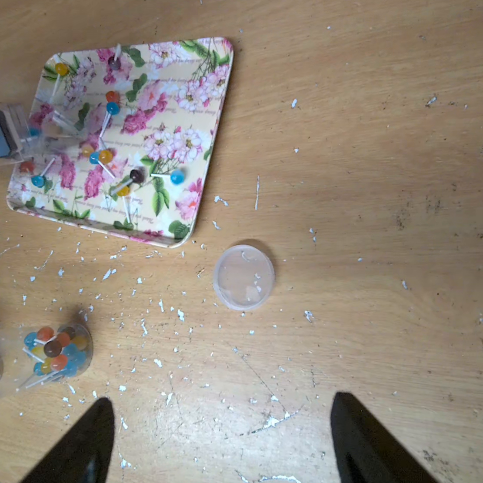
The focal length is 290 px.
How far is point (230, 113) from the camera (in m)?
0.302
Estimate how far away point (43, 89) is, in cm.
41.4
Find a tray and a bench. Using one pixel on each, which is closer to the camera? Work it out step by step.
Tray: at (202, 122), depth ≈ 31.1 cm
Bench: at (427, 212), depth ≈ 22.2 cm
Depths: 22.2 < 31.1
Closer to the camera: bench
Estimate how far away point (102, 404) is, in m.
0.090
